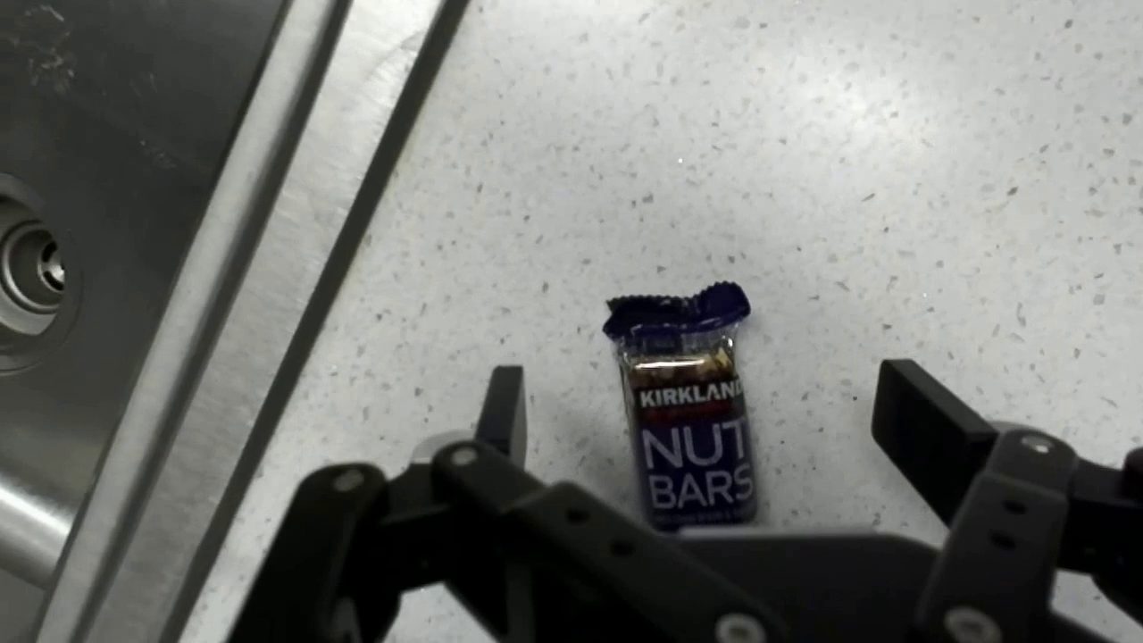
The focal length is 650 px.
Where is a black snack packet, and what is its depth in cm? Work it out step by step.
Location: (668, 331)
Opposite edges: (626, 411), (745, 402)
Span in the image = sqrt((745 - 626)**2 + (411 - 402)**2) = 119 px
Physical span ~ 3.4 cm
Depth = focal length * physical span / span in the image = 650 * 3.4 / 119 = 18.6 cm
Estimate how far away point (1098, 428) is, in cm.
19.7
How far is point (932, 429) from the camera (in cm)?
13.4
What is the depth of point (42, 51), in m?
0.34
